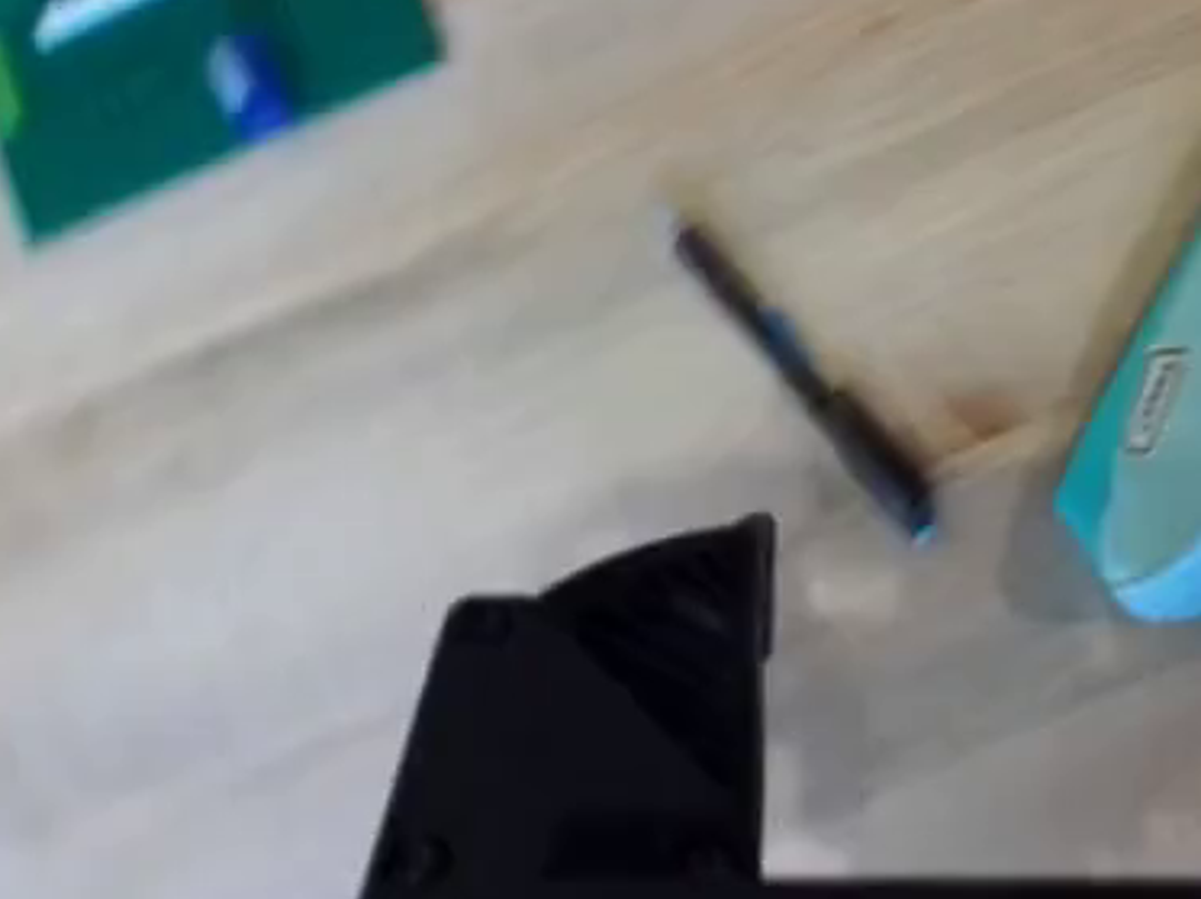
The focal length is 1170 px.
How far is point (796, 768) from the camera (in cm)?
38.5
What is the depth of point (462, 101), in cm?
41.7
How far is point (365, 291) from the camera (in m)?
0.412
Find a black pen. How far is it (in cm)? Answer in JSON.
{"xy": [880, 462], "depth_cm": 38.5}
